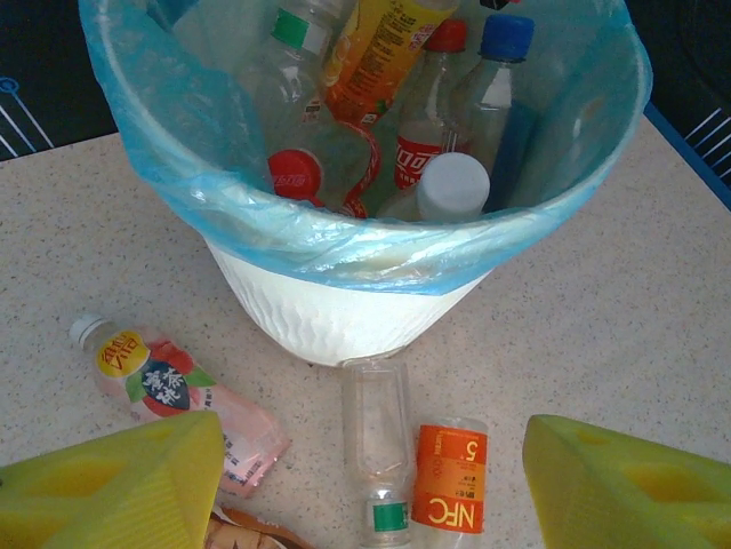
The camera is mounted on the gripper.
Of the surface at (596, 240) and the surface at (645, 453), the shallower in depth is the surface at (645, 453).
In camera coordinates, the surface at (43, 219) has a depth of 460 millimeters.
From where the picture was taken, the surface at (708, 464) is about 67 millimeters away.
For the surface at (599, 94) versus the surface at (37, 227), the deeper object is the surface at (37, 227).
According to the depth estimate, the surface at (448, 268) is 182 millimeters from the camera.
